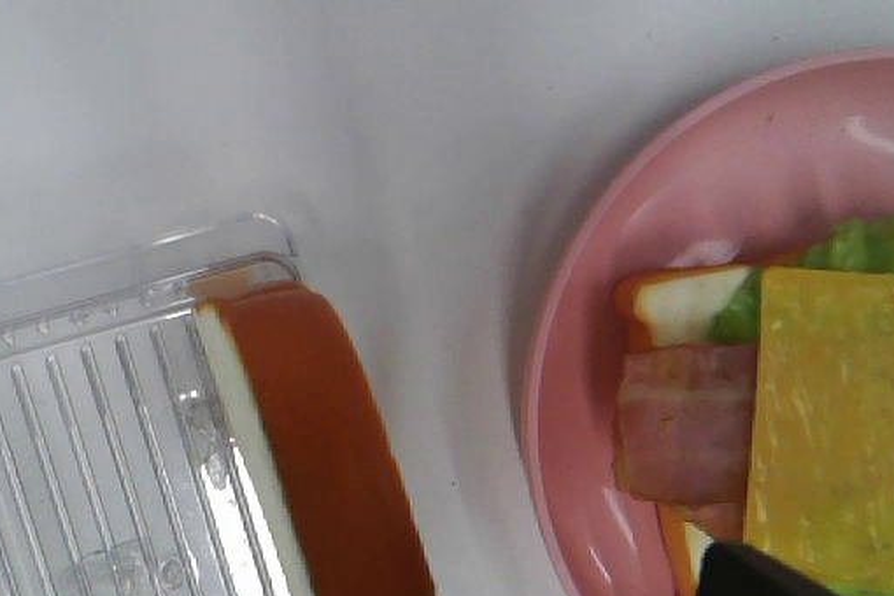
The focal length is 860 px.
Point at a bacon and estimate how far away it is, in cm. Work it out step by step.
Location: (686, 395)
Edge pixels: (684, 505), (688, 346)
Apparent size = sqrt((688 - 684)^2 + (505 - 346)^2) = 159 px
True size ≈ 4.4 cm
Distance = focal length * true size / apparent size = 860 * 4.4 / 159 = 23.8 cm
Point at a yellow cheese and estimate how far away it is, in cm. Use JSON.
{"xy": [830, 456], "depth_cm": 24.2}
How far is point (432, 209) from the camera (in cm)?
27.3
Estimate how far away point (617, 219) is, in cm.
26.0
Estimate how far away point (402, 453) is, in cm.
27.7
